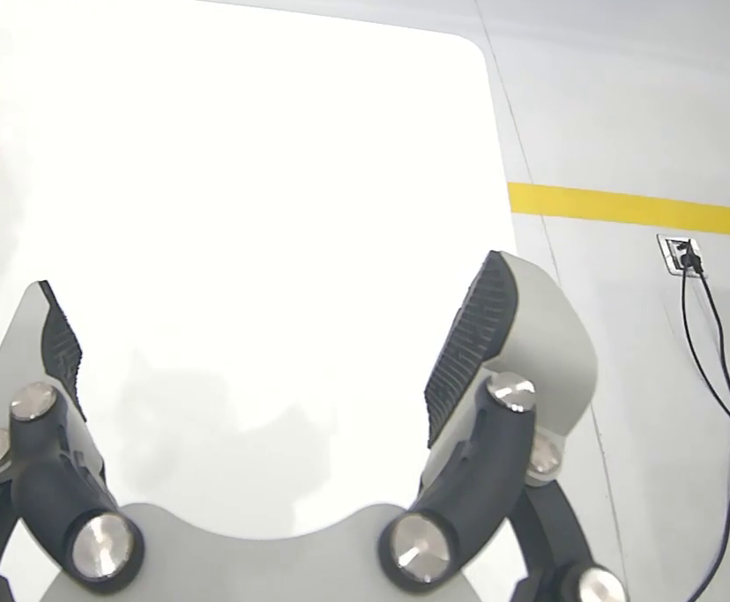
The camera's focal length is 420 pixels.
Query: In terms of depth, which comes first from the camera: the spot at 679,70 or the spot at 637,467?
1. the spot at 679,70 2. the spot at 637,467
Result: 2
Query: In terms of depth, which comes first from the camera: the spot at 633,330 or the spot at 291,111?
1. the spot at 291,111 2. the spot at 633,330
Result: 1
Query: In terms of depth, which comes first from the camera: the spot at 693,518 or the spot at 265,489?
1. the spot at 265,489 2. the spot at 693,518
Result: 1
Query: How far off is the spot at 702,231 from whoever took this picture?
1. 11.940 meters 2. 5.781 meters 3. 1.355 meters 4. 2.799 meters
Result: 3
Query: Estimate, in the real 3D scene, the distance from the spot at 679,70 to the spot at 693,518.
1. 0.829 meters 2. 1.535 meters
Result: 2
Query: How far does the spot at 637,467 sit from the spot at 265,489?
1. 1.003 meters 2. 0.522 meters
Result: 1
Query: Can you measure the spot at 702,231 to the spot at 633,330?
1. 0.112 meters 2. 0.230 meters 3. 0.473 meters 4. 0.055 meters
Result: 3
